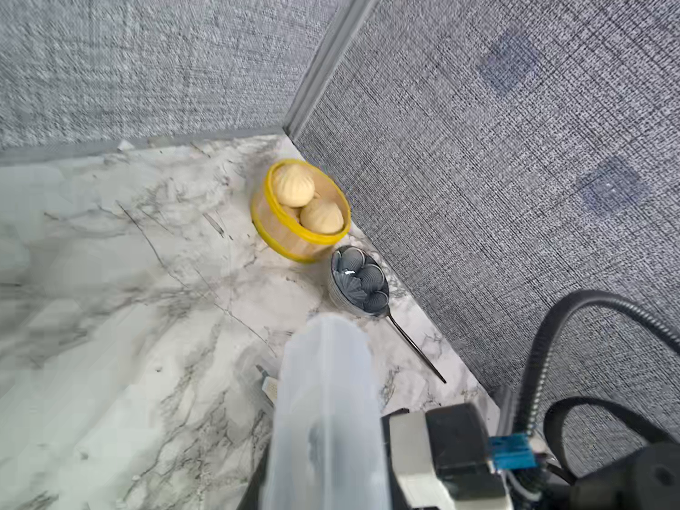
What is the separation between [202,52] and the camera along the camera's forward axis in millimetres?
448

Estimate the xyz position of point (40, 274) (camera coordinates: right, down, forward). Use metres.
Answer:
(-0.294, 0.018, 0.275)

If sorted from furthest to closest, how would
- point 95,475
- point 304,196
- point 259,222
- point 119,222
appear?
point 304,196, point 259,222, point 119,222, point 95,475

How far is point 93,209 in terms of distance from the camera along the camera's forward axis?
13.16 inches

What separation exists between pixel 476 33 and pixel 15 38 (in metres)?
0.602

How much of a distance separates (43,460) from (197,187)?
13.12 inches

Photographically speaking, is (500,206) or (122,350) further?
(500,206)

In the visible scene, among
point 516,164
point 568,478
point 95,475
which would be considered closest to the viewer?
point 568,478

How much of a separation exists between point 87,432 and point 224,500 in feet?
0.448

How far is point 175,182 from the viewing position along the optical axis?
424 millimetres

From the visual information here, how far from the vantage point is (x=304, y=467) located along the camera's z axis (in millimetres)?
72

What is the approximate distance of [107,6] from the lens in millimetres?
323

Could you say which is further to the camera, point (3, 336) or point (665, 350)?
point (665, 350)

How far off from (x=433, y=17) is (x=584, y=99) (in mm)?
259

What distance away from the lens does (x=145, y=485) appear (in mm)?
252

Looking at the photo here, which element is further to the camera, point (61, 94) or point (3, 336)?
point (61, 94)

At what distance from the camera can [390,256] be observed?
71.7 cm

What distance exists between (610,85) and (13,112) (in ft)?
2.490

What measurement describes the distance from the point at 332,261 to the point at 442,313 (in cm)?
33.5

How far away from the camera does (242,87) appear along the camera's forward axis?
556 mm

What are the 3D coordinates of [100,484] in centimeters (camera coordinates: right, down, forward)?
(-19.8, 17.7, 23.5)

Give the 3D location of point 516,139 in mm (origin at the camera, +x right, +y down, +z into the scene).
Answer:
(284, -176, 525)

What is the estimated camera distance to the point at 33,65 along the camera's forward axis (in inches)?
12.23
